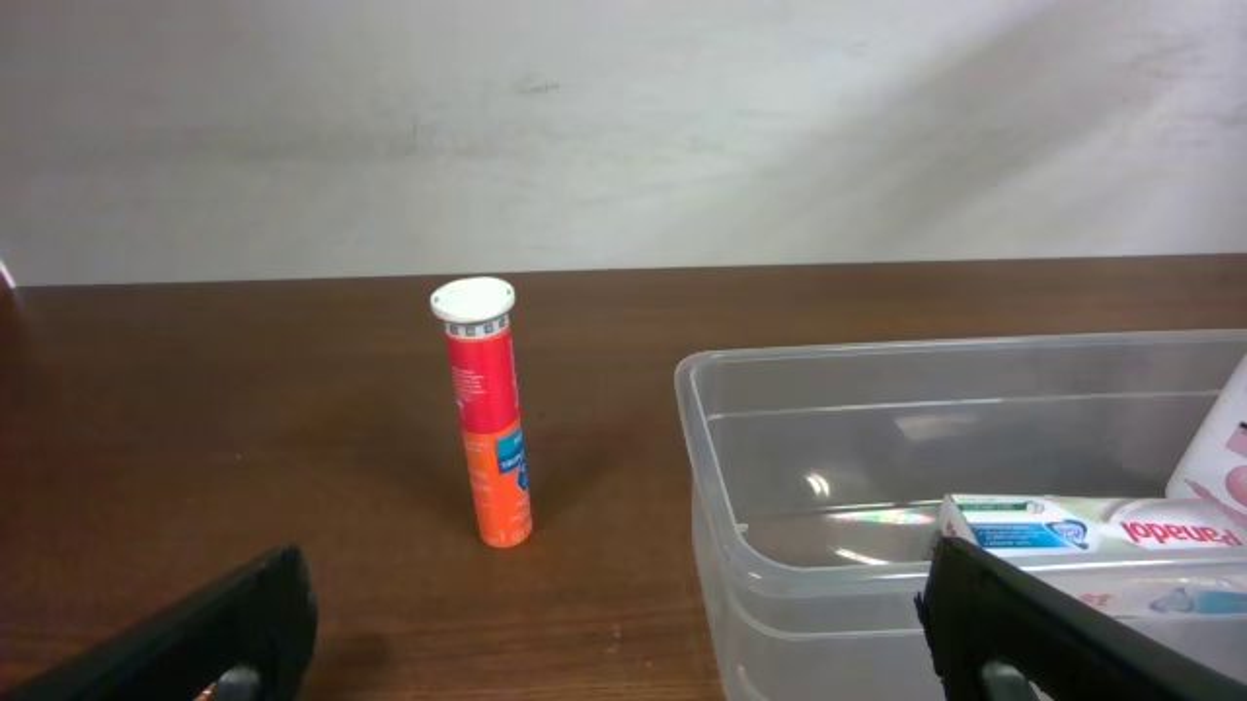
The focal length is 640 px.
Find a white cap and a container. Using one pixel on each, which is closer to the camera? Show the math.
White cap: pixel (470, 300), depth ≈ 26.3 cm
Container: pixel (842, 431), depth ≈ 31.6 cm
Compare the depths: 26.3 < 31.6
Closer to the camera: white cap
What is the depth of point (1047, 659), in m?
0.07
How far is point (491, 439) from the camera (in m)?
0.29
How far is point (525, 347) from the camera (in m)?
0.50
